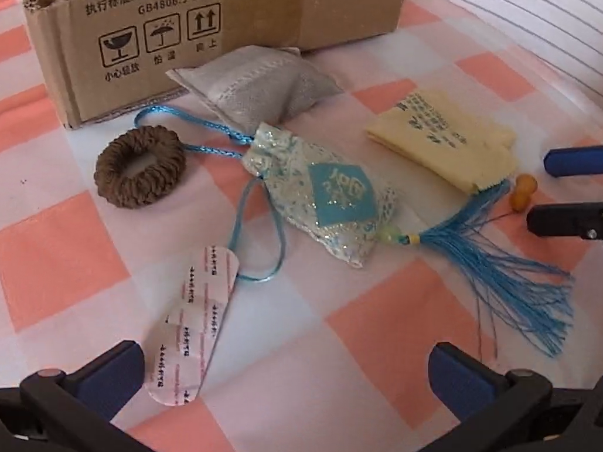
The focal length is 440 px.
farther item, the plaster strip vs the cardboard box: cardboard box
